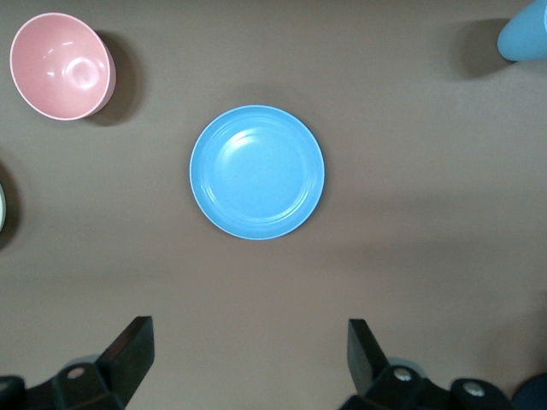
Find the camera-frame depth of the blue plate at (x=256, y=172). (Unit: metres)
Depth: 0.503 metres.
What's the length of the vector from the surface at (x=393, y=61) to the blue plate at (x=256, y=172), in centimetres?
About 25.5 centimetres.
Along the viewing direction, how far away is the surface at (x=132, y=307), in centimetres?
It's roughly 55.9 centimetres from the lens.
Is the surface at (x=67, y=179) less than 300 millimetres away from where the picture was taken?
no
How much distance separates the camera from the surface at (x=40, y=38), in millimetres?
Its depth is about 447 millimetres.
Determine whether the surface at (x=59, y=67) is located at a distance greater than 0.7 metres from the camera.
no
